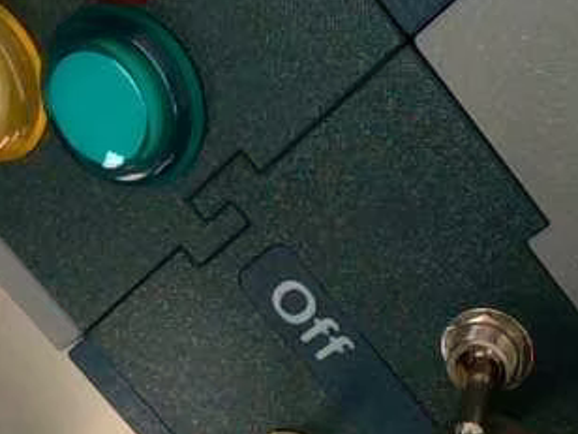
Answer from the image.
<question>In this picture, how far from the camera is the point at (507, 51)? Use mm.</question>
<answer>Roughly 130 mm</answer>
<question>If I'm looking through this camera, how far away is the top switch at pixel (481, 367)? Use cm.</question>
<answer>Roughly 14.6 cm</answer>
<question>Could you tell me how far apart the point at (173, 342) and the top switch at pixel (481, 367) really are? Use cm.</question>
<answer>Roughly 7.0 cm</answer>
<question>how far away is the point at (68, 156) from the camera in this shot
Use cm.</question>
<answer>Roughly 17.5 cm</answer>
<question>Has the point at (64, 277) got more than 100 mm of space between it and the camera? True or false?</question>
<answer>True</answer>
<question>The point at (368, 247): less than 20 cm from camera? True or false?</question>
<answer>True</answer>
